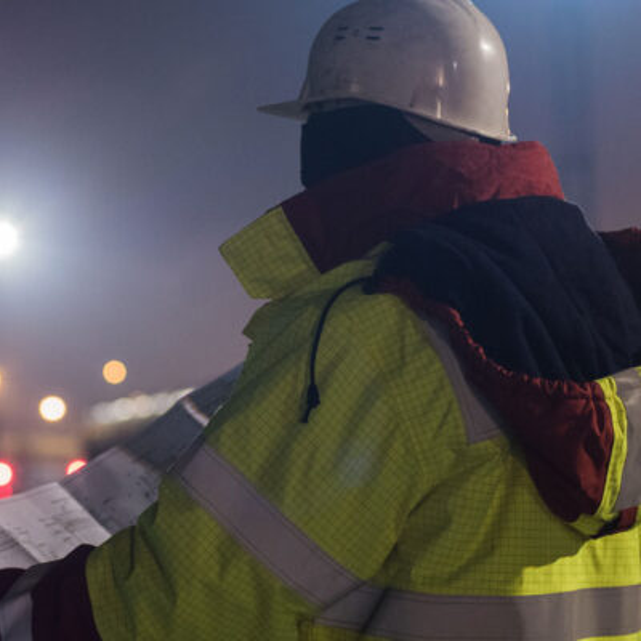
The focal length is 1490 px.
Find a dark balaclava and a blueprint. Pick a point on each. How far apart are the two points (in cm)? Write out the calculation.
Dark balaclava: at (351, 140), depth: about 149.9 cm
Blueprint: at (45, 505), depth: about 159.3 cm
Difference in the image plane: about 49.4 cm
Depth difference = 159.3 - 149.9 = 9.4 cm
Total distance = sqrt(difference in the image plane^2 + depth difference^2) = sqrt(49.4^2 + 9.4^2) = 50.3 cm
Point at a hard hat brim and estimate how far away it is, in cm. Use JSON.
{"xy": [305, 111], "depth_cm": 173.9}
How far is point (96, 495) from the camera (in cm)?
162.7
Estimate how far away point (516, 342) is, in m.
1.216
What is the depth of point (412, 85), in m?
1.572
